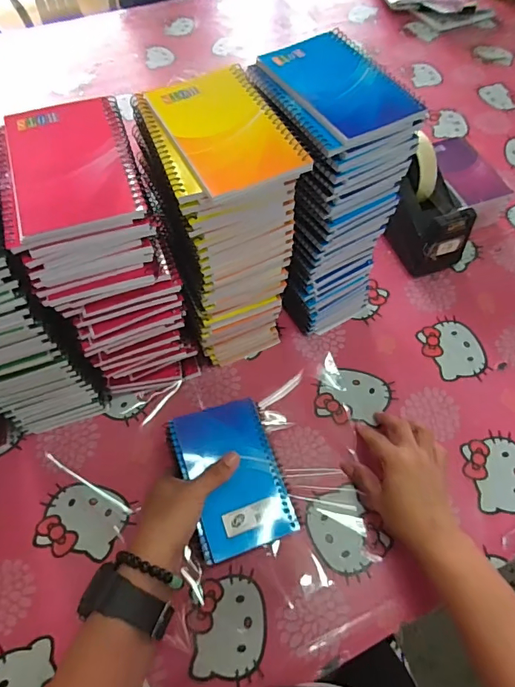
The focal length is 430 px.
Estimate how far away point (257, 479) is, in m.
0.40
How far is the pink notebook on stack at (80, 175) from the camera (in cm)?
31.0
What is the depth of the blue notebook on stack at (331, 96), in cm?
36.1
